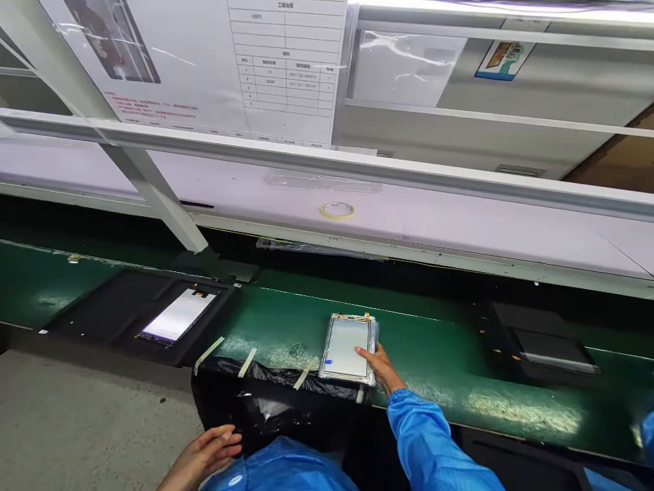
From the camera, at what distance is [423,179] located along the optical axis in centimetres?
24.9

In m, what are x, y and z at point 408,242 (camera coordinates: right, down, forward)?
(0.189, -0.011, 0.484)

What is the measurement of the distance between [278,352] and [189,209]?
2.051ft

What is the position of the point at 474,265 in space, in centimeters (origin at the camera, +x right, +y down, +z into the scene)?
(33.1, 5.9, 46.9)

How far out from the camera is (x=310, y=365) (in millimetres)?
679

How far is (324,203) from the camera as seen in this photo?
22.80 inches

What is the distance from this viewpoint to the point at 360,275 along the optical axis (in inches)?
42.20

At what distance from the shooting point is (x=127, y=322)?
0.683 meters

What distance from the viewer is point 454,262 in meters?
0.472

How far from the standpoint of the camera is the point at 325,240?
0.495 m

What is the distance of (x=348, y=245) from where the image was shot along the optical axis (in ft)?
1.618

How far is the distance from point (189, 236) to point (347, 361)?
0.615 m

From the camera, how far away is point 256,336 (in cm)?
74.5

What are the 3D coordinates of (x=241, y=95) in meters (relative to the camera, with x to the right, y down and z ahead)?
(-0.093, -0.218, 0.227)

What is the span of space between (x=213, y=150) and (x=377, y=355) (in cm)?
72.0
